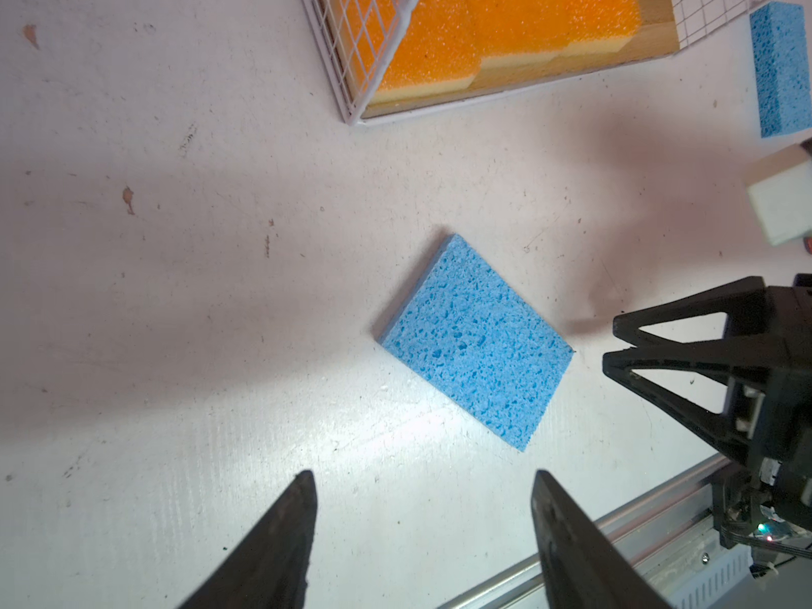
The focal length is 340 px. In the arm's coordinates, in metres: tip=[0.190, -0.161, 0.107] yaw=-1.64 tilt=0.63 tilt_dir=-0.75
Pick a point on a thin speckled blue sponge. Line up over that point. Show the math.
Thin speckled blue sponge: pixel (469, 337)
Going straight down, the gripper lands at: (342, 401)
Offset right in the image ≈ 0.071 m
Offset up in the image ≈ 0.031 m
Image right, in the arm's axes = (cos(yaw), sin(yaw)) = (cos(-1.64), sin(-1.64)) = (-0.069, -0.998)
Image up, in the arm's axes = (-sin(yaw), cos(yaw)) = (0.998, -0.069)
Move = offset right * image right + offset up * image up = 0.071 * (-0.069, -0.998) + 0.031 * (0.998, -0.069) = (0.026, -0.073) m
Target = tip + move = (0.190, -0.161) + (0.026, -0.073) = (0.216, -0.234) m
Length of the move = sqrt(0.026^2 + (-0.073)^2) = 0.077 m
Lined up before moving (within 0.02 m)? 0.077 >= 0.02, so no
